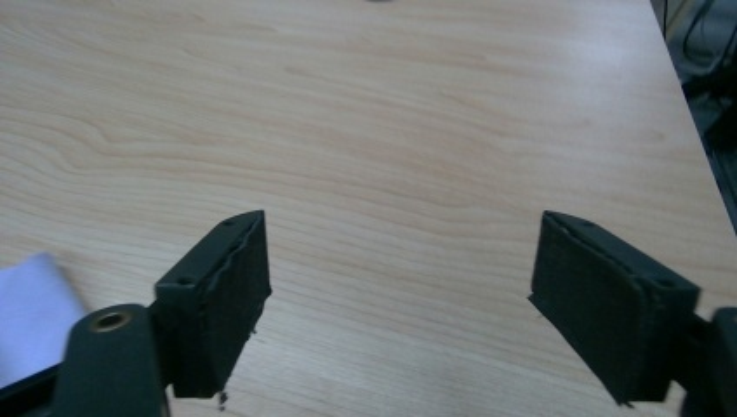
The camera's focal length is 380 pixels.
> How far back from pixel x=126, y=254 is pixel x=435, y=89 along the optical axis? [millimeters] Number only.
81
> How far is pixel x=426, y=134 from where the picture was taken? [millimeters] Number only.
233
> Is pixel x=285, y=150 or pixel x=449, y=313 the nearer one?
pixel x=449, y=313
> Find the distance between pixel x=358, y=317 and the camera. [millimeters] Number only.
159
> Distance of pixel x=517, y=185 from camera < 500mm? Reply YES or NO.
YES
